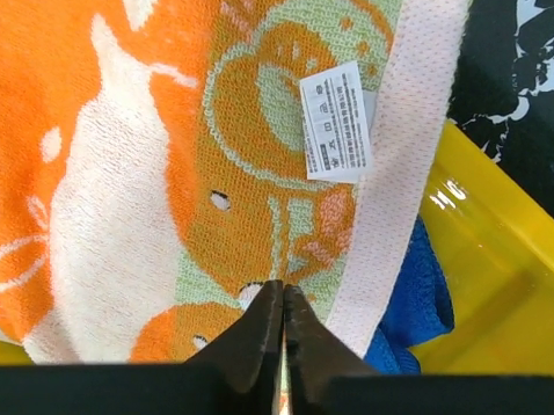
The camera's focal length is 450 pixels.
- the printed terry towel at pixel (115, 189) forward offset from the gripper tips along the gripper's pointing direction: 43 millimetres
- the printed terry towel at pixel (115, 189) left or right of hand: left
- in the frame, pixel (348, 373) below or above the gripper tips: below
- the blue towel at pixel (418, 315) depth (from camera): 186 millimetres
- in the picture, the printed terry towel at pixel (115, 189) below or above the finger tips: above
